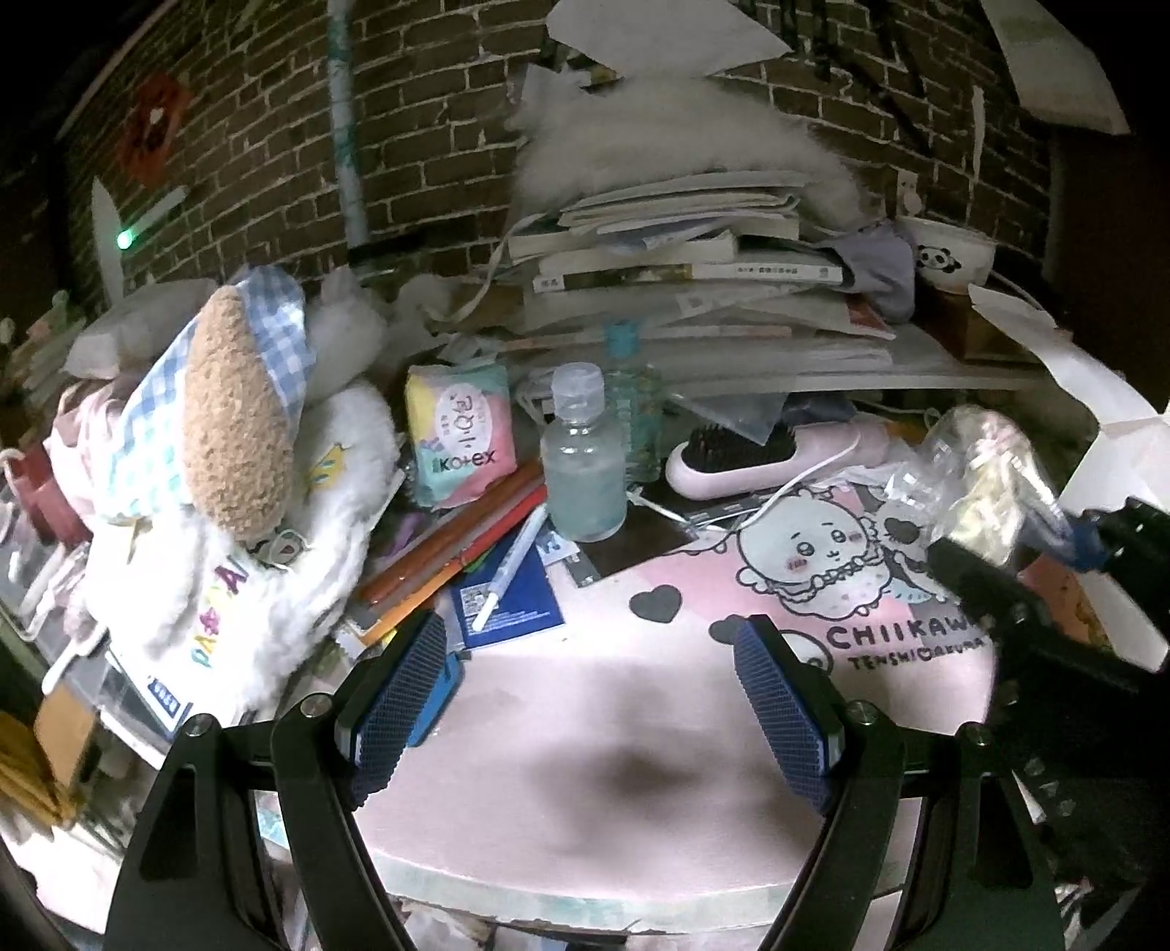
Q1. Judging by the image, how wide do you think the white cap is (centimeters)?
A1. Approximately 2.7 centimeters

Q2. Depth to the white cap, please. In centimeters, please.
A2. Approximately 22.5 centimeters

